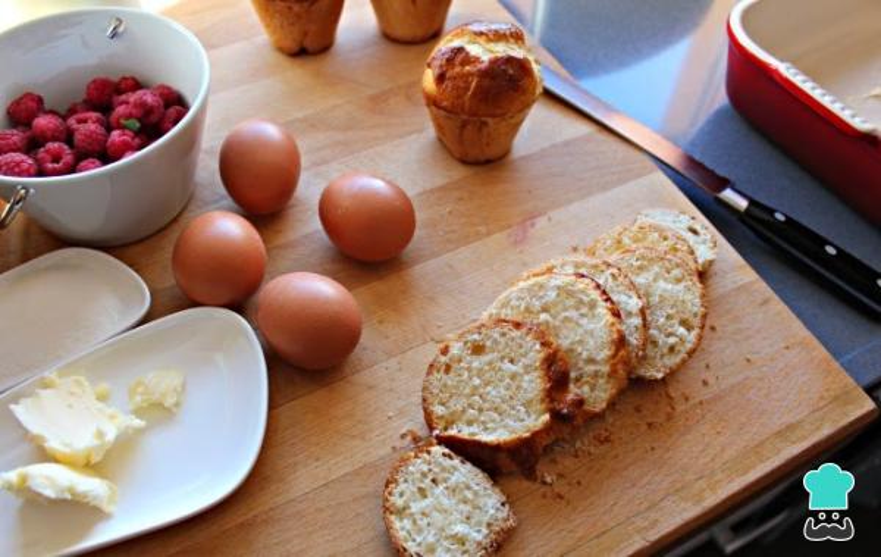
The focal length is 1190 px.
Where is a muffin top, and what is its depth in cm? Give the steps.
Position in the image: (482, 71)
Opposite edges: (423, 75), (539, 68)
Span in pixels = sqrt((539 - 423)^2 + (75 - 68)^2) = 116 px
Actual span: about 6.6 cm
Depth = focal length * actual span / span in pixels = 1190 * 6.6 / 116 = 67.7 cm
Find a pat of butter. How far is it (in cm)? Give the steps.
Position in the image: (72, 421)
Opposite edges: (12, 404), (143, 426)
Span in pixels = sqrt((143 - 12)^2 + (426 - 404)^2) = 133 px
Actual span: about 6.3 cm
Depth = focal length * actual span / span in pixels = 1190 * 6.3 / 133 = 56.4 cm
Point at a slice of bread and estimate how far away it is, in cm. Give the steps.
Position in the image: (498, 394)
Opposite edges: (432, 432), (563, 356)
Span in pixels = sqrt((563 - 432)^2 + (432 - 356)^2) = 151 px
Actual span: about 7.4 cm
Depth = focal length * actual span / span in pixels = 1190 * 7.4 / 151 = 58.3 cm
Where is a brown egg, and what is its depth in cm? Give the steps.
Position in the image: (309, 319)
Opposite edges: (260, 293), (357, 344)
Span in pixels = sqrt((357 - 260)^2 + (344 - 293)^2) = 110 px
Actual span: about 5.4 cm
Depth = focal length * actual span / span in pixels = 1190 * 5.4 / 110 = 58.4 cm
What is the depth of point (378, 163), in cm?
70.2
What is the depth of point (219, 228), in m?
0.609
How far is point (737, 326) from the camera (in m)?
0.632
